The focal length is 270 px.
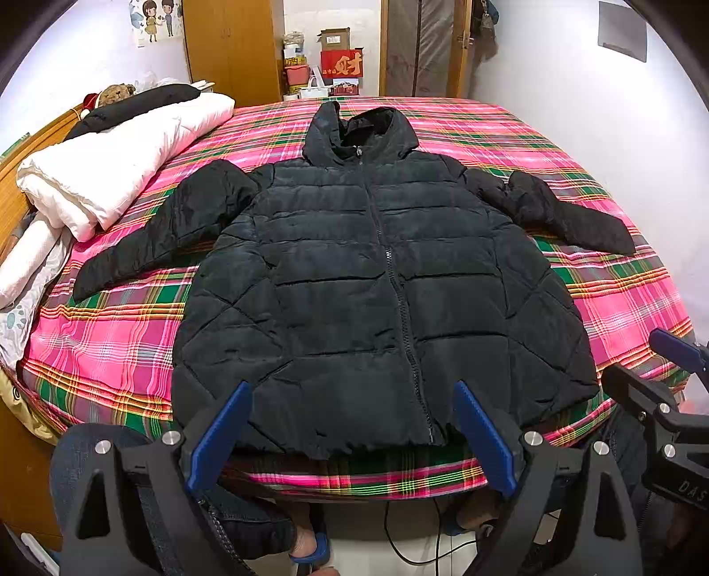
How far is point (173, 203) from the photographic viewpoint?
382 millimetres

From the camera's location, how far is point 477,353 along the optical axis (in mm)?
251

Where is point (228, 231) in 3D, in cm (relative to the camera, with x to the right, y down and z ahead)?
(-17.6, -10.6, 35.8)

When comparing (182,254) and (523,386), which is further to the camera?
(182,254)

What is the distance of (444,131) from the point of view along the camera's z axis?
28.20 inches

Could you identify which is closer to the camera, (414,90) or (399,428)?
(399,428)

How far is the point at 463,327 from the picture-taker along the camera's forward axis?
0.882 feet

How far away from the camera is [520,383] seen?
22.8 cm

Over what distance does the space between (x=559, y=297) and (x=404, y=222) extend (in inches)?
9.58

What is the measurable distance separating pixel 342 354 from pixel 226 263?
0.608 ft

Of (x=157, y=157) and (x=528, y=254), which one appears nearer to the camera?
(x=528, y=254)

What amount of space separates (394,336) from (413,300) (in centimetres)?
4.8

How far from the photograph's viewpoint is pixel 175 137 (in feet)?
2.093

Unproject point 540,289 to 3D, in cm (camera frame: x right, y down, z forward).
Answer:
(24.4, -1.9, 28.9)

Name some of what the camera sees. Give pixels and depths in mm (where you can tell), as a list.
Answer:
- black pillow (133, 107)
- black hooded puffer jacket (364, 288): 298 mm
- cable (438, 538)
- pink plaid sheet (111, 346)
- rolled white duvet (115, 164)

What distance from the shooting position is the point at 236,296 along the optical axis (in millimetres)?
285

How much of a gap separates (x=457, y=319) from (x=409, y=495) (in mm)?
190

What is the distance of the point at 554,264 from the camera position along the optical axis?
0.361 meters
